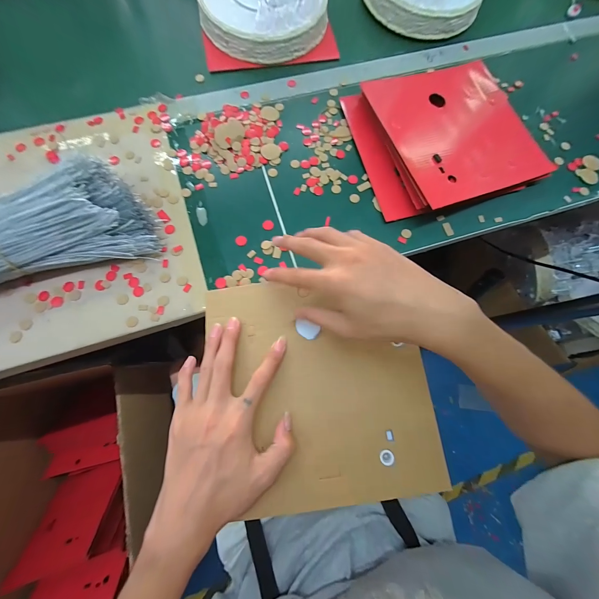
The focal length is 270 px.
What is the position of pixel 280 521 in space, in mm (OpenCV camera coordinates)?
(-30, 340, 408)

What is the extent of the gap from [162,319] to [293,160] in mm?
291

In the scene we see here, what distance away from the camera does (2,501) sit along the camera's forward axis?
1.954ft

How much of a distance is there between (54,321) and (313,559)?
1.468 feet

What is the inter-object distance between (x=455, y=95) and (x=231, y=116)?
0.358 meters

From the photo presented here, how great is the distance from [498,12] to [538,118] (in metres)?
0.480

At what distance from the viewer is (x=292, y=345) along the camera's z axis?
0.274 m

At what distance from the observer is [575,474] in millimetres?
224

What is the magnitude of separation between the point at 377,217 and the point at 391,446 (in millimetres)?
288

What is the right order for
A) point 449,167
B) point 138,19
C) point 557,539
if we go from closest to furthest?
point 557,539 → point 449,167 → point 138,19

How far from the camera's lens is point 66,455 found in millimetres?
687

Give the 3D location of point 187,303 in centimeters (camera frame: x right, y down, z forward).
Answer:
(-14.2, 0.5, 33.7)

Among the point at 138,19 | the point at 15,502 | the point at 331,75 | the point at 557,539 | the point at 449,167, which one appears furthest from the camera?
the point at 15,502

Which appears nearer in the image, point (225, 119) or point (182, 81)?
point (225, 119)

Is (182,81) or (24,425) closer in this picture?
(182,81)

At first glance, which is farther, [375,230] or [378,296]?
[375,230]

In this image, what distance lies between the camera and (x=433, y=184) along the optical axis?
359 mm

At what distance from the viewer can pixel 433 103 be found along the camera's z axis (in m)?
0.409

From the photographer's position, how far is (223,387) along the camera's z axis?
24.6 cm

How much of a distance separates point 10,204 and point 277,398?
33.9cm

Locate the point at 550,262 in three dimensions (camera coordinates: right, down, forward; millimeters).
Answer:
(614, -91, 650)

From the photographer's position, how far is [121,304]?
1.095ft

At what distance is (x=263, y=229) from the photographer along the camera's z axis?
1.206 ft
